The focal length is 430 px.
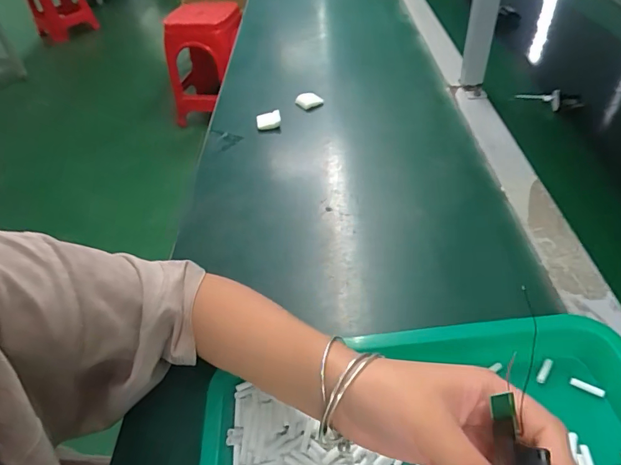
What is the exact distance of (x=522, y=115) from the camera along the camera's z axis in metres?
0.692

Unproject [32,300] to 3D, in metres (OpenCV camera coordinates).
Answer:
(-0.163, 0.040, 0.251)

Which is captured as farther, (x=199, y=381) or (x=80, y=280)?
(x=199, y=381)

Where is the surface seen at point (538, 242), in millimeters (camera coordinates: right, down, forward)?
(244, 11, 458)

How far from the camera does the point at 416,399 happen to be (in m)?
0.213

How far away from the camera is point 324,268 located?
1.496ft

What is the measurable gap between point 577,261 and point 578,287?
35 mm

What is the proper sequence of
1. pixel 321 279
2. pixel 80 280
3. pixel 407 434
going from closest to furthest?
1. pixel 407 434
2. pixel 80 280
3. pixel 321 279

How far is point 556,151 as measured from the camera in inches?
28.77

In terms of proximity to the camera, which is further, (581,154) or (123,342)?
(581,154)

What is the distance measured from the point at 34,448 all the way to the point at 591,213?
2.935 ft

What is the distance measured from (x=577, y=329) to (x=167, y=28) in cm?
192.8

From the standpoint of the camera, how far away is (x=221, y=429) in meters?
0.317

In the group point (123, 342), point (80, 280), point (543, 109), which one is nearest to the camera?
point (80, 280)

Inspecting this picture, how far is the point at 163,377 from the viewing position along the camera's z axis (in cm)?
35.9

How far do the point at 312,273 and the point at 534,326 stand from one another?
0.695 feet

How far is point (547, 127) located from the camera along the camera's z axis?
69.5 centimetres

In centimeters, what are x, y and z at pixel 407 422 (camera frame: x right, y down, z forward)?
(4.7, 9.2, 20.6)

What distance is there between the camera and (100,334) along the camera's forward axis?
0.291 metres

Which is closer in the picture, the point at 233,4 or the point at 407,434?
the point at 407,434

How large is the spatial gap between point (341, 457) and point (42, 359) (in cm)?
21.2

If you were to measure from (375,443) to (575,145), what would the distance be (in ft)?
2.229

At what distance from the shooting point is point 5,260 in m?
0.248
